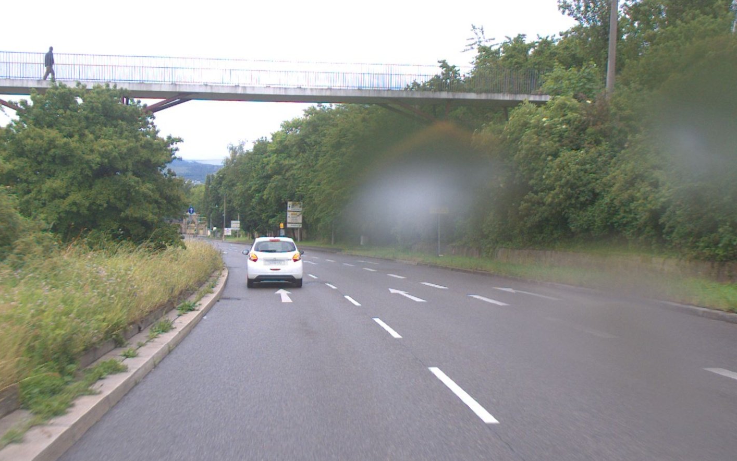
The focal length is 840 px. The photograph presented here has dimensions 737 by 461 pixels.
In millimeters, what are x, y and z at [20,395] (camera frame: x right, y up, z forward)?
(-2726, -1226, 6489)

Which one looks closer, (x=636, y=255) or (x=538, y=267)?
(x=636, y=255)

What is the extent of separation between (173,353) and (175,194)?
12551 mm

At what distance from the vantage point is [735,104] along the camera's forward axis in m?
19.9

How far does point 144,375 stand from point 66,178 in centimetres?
1285

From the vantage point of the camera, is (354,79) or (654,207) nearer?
(654,207)

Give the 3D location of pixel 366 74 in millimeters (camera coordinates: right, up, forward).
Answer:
(-100, 7907, 45036)

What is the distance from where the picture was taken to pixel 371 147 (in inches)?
2761

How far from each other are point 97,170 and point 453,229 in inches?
1168

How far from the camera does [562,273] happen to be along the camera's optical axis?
84.7 feet

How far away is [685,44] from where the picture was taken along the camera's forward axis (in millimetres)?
36332

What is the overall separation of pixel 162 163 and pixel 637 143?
16210mm

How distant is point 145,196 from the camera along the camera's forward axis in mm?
22016

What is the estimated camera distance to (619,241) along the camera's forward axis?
2839cm

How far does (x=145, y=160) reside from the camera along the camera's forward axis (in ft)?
71.4

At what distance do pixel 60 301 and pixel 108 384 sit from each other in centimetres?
124

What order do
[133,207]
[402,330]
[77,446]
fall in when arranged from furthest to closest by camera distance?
1. [133,207]
2. [402,330]
3. [77,446]

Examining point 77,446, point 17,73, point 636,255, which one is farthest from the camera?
point 17,73

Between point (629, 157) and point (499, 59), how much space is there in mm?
42682

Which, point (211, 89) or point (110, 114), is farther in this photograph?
point (211, 89)

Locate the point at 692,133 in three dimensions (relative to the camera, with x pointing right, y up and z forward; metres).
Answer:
(9.56, 2.72, 25.30)

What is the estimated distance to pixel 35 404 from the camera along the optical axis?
658 cm

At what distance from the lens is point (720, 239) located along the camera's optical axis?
2077 cm
